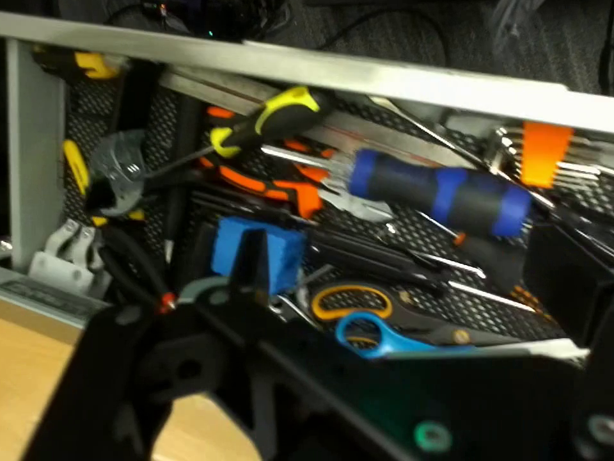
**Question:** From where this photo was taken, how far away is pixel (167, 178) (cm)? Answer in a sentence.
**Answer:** It's roughly 39.7 cm from the lens.

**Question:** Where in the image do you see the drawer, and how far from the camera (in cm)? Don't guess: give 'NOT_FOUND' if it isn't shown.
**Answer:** (430, 86), 30.2 cm

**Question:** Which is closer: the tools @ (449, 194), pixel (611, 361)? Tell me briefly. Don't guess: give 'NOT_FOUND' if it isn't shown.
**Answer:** Pixel (611, 361), it seems.

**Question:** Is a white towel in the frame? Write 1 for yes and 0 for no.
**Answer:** 0

